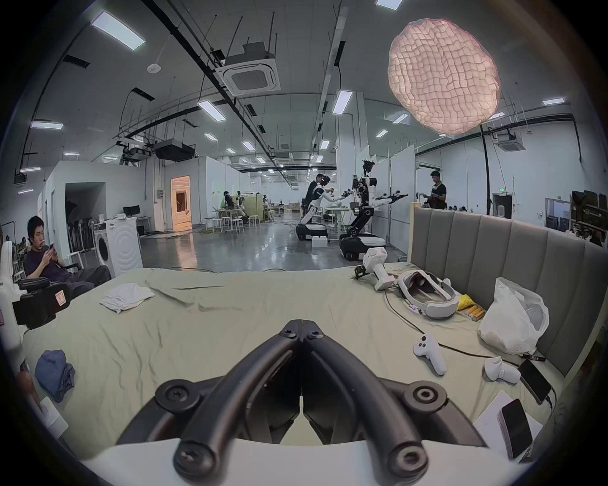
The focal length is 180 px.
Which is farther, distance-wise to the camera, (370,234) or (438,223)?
(370,234)

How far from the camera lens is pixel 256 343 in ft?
1.424

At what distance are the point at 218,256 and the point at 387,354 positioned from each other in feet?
10.292

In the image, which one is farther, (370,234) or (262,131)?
(262,131)

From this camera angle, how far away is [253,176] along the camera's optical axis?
664.2 cm

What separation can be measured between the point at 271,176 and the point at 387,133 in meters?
4.995

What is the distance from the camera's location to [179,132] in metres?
4.938

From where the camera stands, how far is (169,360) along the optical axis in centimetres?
31.1

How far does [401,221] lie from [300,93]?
5.346m

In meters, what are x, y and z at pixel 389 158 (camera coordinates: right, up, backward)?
(1.659, 1.666, -3.021)

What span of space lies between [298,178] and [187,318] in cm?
683.5

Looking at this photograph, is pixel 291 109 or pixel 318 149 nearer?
pixel 291 109

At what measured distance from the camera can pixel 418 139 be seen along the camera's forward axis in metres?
5.909

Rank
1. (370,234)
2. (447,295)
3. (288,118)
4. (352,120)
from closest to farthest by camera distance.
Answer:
1. (447,295)
2. (370,234)
3. (352,120)
4. (288,118)

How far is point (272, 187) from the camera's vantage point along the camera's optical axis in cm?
653.7

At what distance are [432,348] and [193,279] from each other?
1065 millimetres

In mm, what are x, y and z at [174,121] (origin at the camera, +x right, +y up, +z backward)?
(-4777, 4486, -4447)

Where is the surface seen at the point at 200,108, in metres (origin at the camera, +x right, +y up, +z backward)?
(-2.732, 3.558, -3.322)

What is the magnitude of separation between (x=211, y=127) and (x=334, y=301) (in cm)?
761.4

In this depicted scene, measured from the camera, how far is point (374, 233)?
13.684 ft

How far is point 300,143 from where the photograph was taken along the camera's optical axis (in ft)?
22.653

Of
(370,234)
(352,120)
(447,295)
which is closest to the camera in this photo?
(447,295)

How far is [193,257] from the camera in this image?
2927 millimetres
